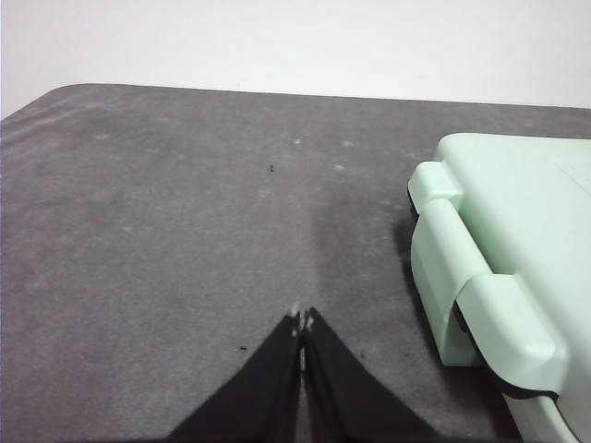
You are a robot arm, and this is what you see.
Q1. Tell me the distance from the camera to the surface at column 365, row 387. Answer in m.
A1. ~0.079 m

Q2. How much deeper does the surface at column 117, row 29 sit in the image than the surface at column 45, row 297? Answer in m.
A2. ~0.350 m

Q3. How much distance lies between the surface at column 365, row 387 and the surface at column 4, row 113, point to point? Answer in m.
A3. ~0.780 m

